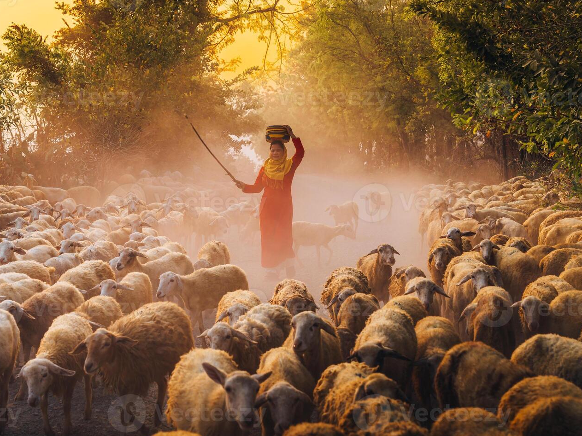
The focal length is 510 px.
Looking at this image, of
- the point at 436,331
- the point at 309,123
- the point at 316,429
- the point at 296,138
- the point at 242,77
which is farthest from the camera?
the point at 309,123

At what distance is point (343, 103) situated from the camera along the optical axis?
3482 cm

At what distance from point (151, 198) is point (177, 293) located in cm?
1729

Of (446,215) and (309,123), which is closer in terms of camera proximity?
(446,215)

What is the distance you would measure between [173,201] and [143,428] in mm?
15127

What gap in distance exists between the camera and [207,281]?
871 cm

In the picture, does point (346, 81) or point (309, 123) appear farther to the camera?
point (309, 123)

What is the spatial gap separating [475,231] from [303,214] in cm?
1363

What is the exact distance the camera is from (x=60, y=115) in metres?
23.0

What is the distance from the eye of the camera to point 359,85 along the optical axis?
2921 centimetres

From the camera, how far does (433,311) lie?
7010mm

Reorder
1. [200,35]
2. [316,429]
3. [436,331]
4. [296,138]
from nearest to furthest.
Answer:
[316,429], [436,331], [296,138], [200,35]

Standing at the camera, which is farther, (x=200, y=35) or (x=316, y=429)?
(x=200, y=35)

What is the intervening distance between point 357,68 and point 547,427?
88.4 ft

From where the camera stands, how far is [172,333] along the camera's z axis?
234 inches

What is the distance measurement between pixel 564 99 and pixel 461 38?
4.80ft

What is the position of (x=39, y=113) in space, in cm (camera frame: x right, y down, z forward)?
(-1192, -497, 2386)

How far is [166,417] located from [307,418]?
4.84 ft

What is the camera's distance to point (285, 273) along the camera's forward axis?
11.4 meters

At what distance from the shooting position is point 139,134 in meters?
25.8

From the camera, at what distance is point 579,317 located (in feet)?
18.9

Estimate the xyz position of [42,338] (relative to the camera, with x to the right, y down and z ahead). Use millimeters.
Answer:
(-3385, 1636, 6839)

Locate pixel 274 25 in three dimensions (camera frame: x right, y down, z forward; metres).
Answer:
(-0.75, -8.89, 23.42)
